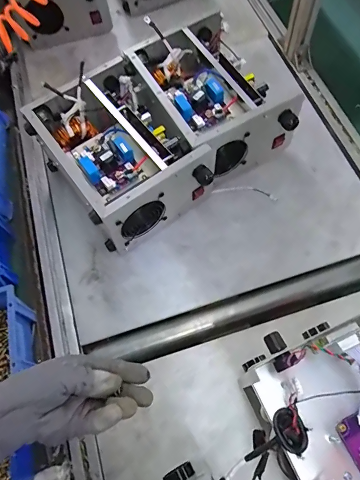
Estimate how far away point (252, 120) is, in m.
0.631
